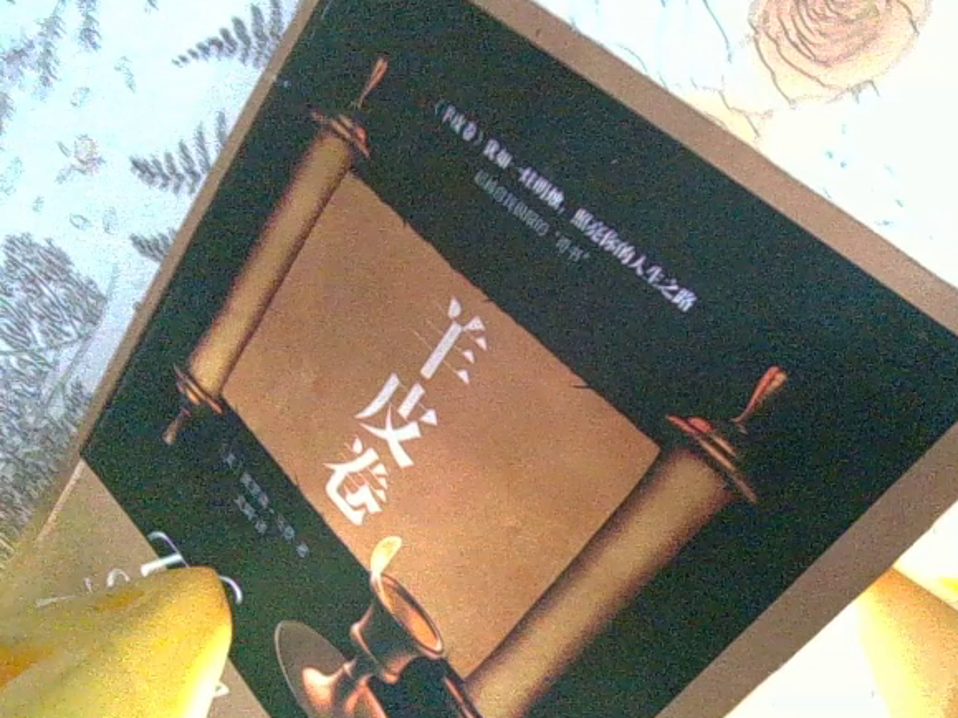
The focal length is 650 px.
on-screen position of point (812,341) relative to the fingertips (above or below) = above
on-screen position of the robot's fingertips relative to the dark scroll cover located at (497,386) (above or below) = below
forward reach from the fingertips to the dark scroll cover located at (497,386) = 30 millimeters
